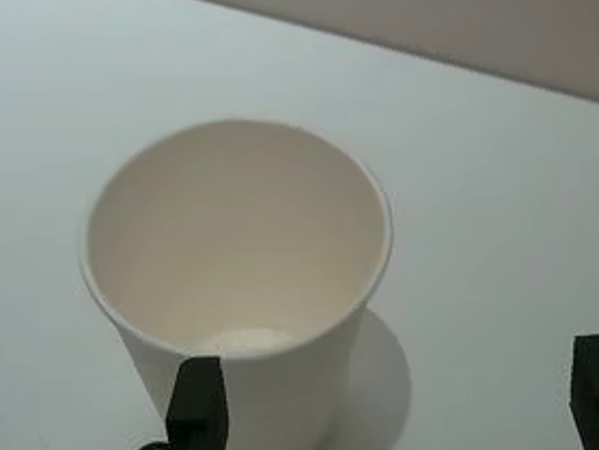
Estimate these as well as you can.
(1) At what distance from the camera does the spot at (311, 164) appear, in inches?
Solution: 10.9 inches.
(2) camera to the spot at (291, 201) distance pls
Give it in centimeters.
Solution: 29.1 centimeters.
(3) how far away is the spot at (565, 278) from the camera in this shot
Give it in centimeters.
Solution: 38.2 centimeters.
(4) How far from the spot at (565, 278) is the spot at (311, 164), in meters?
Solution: 0.164 meters.
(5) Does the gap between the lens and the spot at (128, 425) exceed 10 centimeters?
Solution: Yep.
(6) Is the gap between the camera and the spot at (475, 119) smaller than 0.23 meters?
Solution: Nope.
